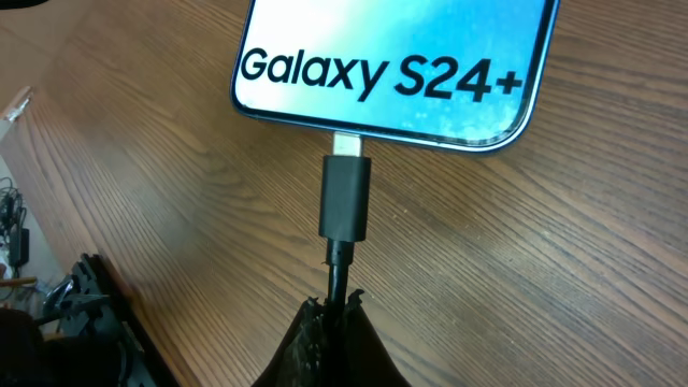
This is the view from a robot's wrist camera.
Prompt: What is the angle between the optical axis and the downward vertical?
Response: 27°.

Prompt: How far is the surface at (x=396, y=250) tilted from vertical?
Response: 90°.

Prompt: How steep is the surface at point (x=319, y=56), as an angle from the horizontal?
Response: 9°.

